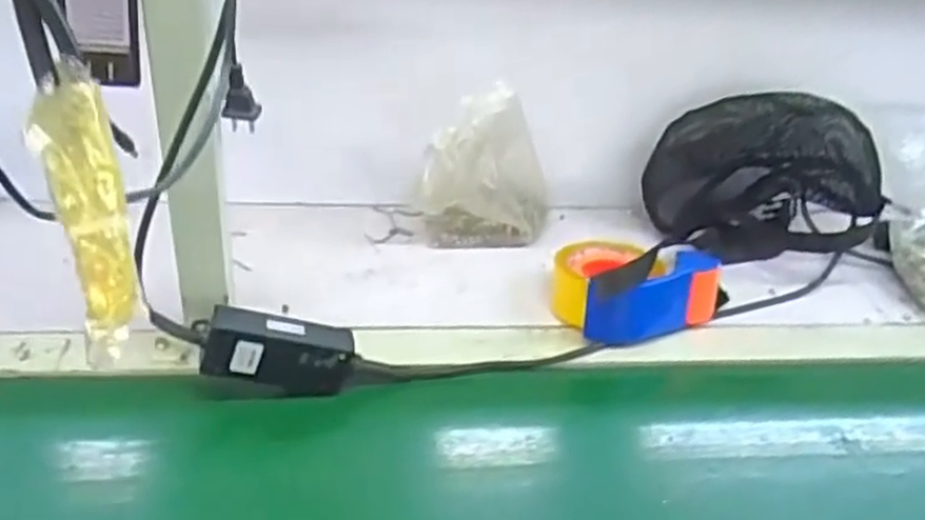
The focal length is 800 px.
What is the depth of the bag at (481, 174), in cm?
84.1
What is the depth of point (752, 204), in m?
0.827
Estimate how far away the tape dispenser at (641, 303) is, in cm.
77.4
